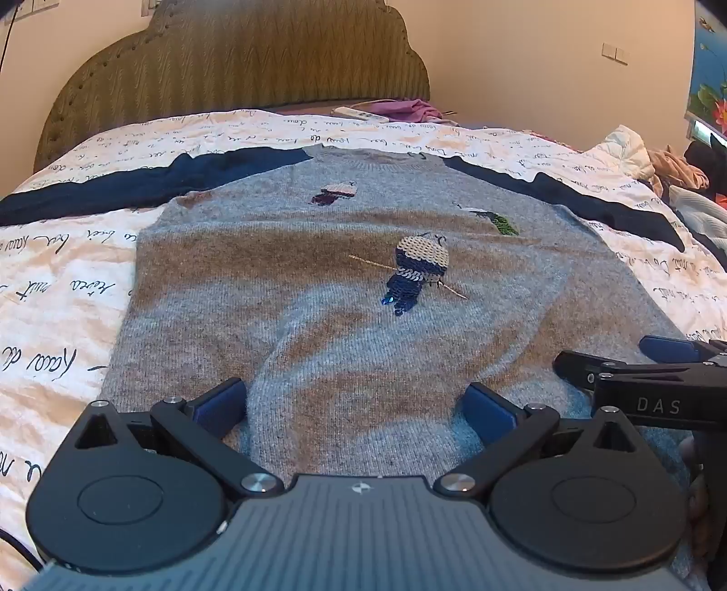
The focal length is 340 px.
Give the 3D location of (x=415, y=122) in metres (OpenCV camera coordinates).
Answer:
(0.171, -0.549, 0.901)

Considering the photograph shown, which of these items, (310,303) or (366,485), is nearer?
(366,485)

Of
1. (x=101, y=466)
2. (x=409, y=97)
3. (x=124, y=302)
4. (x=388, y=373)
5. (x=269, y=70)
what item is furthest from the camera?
(x=409, y=97)

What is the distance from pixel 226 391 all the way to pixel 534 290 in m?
0.201

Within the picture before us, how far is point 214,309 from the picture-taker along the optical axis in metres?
0.168

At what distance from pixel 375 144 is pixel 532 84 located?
1781 mm

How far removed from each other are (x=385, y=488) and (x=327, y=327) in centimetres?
11.0

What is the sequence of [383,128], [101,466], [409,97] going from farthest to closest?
[409,97] → [383,128] → [101,466]

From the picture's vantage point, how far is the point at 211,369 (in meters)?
0.142

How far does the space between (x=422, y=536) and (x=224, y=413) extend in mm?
88

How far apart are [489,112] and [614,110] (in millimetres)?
827

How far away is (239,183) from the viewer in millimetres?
307

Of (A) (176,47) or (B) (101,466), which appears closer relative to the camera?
(B) (101,466)

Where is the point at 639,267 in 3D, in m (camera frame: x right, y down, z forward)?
(0.324, -0.043, 0.287)

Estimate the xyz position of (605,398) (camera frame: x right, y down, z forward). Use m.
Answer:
(0.118, 0.044, 0.125)

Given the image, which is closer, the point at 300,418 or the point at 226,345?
the point at 300,418

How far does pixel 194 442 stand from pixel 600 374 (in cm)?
16.8

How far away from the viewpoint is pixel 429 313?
0.184 meters

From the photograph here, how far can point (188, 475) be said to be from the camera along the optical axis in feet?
0.188

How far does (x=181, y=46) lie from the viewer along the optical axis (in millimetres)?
676

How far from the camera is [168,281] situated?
0.174 meters

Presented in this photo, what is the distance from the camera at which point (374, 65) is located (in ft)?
4.551

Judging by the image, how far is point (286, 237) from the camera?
203mm
